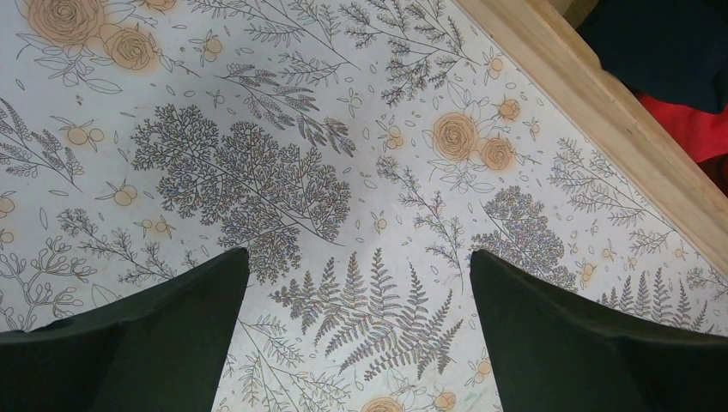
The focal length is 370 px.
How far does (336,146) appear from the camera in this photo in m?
0.276

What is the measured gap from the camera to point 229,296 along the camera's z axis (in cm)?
13.0

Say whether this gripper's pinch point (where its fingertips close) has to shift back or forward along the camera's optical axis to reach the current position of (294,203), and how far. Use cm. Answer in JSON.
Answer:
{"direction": "forward", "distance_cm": 12.2}

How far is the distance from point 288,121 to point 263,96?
2.4 cm

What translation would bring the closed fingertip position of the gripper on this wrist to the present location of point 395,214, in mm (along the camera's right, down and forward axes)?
(26, -16, 140)

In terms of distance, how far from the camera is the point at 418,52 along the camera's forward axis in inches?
11.34

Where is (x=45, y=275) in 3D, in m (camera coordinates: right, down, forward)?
(-0.206, 0.043, 0.236)

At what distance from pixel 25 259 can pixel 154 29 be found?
0.560ft

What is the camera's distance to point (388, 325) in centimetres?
29.2

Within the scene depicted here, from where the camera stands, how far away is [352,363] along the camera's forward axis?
287mm

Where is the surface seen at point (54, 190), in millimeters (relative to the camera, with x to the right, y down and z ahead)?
(-200, -12, 235)

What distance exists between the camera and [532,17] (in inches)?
10.16

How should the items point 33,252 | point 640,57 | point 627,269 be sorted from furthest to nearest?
point 627,269
point 640,57
point 33,252

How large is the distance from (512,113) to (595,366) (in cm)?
27.6

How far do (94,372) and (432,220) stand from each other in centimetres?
25.4

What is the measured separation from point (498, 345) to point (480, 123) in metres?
0.223

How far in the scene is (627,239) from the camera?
1.130ft

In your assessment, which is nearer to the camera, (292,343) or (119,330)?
(119,330)

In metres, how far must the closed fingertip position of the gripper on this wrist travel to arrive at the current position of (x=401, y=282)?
0.153

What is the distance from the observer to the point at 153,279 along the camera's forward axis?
25.1 cm

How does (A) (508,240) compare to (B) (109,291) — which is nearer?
(B) (109,291)

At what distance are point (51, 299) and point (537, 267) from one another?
365mm

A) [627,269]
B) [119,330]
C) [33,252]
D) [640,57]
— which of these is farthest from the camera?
[627,269]

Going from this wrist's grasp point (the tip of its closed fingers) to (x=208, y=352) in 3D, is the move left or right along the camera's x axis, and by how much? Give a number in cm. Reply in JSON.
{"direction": "left", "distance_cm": 4.5}

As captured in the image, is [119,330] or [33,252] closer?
[119,330]

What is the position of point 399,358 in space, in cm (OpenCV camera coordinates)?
(2.8, 12.0, 29.6)

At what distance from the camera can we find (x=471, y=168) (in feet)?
0.995
